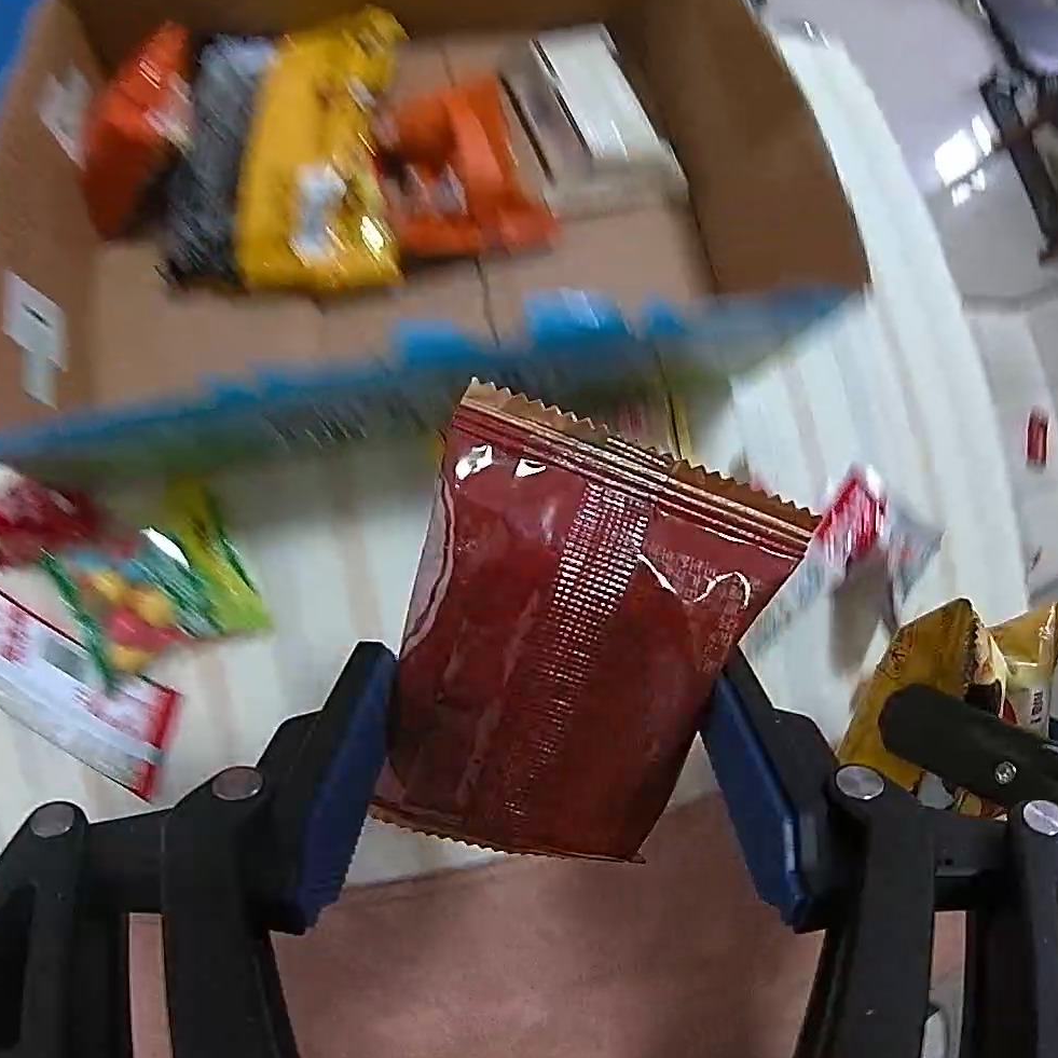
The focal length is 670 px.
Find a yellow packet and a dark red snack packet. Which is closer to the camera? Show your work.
Yellow packet: at (313, 227), depth ≈ 27.9 cm
Dark red snack packet: at (589, 582), depth ≈ 10.8 cm
Depths: 10.8 < 27.9
Closer: dark red snack packet
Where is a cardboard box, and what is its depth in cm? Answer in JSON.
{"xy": [92, 368], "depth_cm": 26.9}
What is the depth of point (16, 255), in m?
0.200
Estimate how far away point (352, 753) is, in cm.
8.8
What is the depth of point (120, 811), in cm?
25.5
